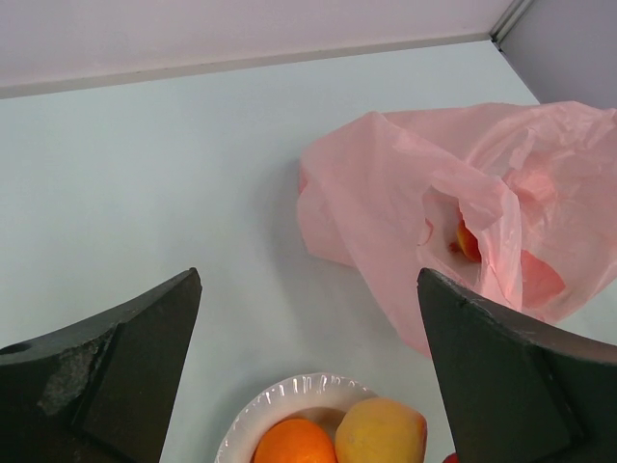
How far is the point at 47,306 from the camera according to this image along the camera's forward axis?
1.219 ft

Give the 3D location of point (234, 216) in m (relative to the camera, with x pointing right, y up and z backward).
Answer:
(-0.095, 0.022, -0.466)

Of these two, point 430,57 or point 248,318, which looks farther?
point 430,57

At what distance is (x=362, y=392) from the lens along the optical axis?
385 millimetres

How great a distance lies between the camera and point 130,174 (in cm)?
45.2

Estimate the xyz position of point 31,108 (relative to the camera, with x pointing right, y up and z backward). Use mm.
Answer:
(-341, 153, -454)

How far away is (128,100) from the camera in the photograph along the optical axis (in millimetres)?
494

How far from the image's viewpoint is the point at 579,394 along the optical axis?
0.199ft

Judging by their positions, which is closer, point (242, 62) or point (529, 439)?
point (529, 439)

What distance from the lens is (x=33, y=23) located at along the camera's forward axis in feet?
1.390

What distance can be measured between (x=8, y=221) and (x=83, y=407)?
1.393 ft

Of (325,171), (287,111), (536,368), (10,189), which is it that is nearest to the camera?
(536,368)

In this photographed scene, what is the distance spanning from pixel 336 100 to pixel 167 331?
54.4 centimetres

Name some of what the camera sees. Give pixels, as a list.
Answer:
- orange-red fruit (468, 241)
- bag (387, 183)

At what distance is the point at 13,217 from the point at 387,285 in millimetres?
395

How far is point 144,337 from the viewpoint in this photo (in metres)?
0.100

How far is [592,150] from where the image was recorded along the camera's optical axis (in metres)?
0.404

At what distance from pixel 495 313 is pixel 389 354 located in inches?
14.62
